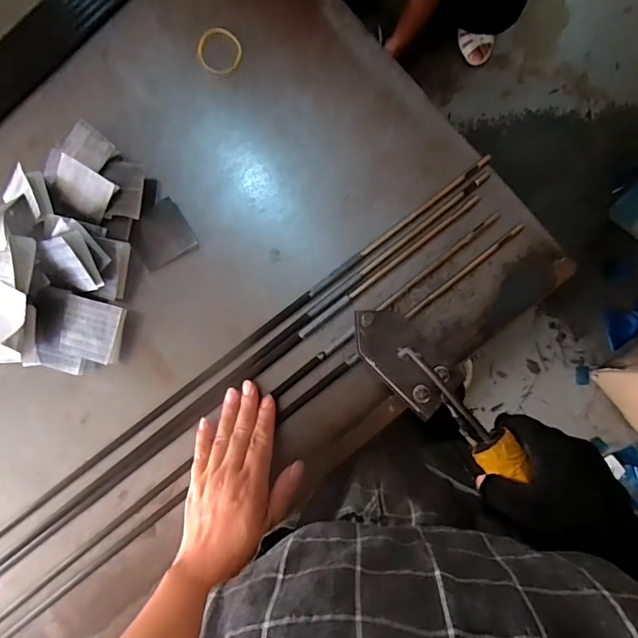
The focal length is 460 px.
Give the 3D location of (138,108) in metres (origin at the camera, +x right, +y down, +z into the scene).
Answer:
(-0.187, -0.218, 0.472)

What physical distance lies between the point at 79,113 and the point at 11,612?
0.50 m

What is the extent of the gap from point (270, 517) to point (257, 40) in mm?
459

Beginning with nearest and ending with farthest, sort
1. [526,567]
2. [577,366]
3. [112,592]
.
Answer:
1. [526,567]
2. [112,592]
3. [577,366]

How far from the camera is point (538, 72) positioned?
138.0 cm

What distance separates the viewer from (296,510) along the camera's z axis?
1.253 ft

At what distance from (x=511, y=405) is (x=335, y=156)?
1025mm

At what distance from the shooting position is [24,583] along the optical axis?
43.7cm

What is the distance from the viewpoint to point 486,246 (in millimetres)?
441

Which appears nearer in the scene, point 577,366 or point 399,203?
point 399,203

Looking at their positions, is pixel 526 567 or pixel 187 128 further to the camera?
pixel 187 128

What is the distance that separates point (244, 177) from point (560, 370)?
113.0cm

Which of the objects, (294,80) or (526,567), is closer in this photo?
(526,567)

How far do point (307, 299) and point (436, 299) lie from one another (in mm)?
124

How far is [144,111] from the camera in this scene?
1.546 feet

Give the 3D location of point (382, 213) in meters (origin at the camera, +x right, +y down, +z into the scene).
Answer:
(0.062, -0.103, 0.446)

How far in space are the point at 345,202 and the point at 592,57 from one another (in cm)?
137.3

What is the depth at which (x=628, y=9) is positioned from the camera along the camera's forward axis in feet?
4.42

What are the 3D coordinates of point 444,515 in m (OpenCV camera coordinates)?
(0.092, 0.144, 0.336)

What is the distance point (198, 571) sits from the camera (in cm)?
36.0

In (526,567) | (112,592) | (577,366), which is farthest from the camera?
(577,366)

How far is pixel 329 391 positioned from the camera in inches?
17.05

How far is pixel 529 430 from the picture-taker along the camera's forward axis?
35.8 centimetres
